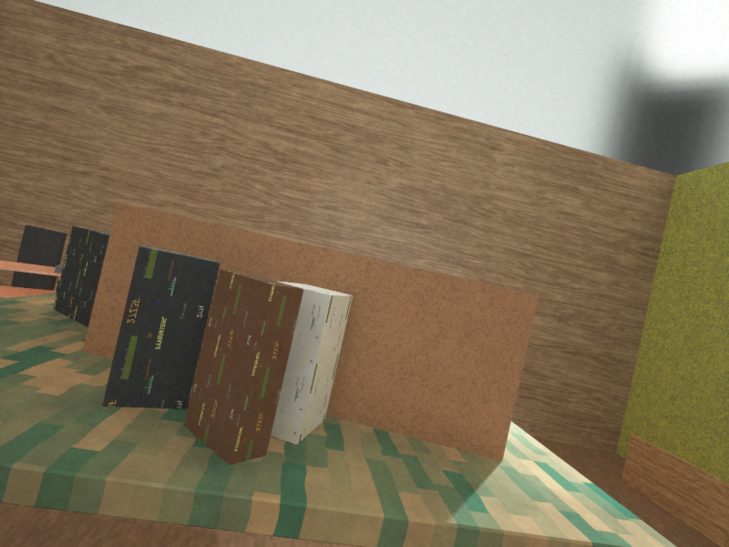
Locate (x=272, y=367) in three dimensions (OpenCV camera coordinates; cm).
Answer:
(-8.8, 9.0, 37.8)

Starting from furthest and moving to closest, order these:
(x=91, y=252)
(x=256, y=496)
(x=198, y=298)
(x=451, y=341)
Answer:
(x=91, y=252), (x=451, y=341), (x=198, y=298), (x=256, y=496)

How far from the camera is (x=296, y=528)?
32.5cm

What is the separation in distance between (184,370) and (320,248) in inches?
8.82

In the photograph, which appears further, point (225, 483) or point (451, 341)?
point (451, 341)

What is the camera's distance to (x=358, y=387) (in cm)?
53.4

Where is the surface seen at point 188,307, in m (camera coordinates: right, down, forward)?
(-0.198, 0.038, 0.446)

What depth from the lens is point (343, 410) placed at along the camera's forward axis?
0.53 meters

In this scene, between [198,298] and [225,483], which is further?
[198,298]

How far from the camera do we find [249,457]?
37.5 cm

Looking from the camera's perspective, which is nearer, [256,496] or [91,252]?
[256,496]

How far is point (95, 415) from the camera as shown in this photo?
39.5cm

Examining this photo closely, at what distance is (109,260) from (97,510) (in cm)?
37.2

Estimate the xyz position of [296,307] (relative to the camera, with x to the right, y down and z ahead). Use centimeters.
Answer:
(-6.6, 3.3, 38.9)

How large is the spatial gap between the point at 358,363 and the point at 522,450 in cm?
27.3

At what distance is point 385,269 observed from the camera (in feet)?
1.76

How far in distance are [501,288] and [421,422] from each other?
0.21 metres

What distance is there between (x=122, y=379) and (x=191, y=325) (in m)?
0.09

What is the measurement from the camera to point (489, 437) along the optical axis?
516 millimetres

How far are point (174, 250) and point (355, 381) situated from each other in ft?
1.03

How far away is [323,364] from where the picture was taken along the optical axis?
45.8 centimetres

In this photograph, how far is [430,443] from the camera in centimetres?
51.9

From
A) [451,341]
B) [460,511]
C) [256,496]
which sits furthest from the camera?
[451,341]
